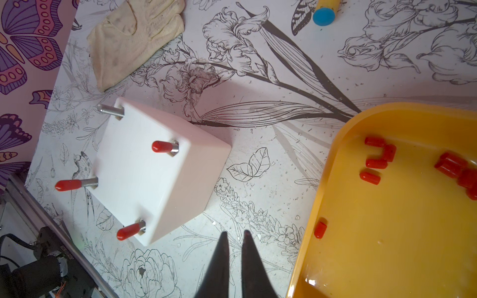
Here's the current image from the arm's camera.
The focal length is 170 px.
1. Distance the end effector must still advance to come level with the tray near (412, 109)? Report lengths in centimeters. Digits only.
7.0
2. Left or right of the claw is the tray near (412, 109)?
right
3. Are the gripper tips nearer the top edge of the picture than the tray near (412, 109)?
no
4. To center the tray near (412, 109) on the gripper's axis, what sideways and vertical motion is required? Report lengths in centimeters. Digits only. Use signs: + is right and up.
[14.1, 5.2]
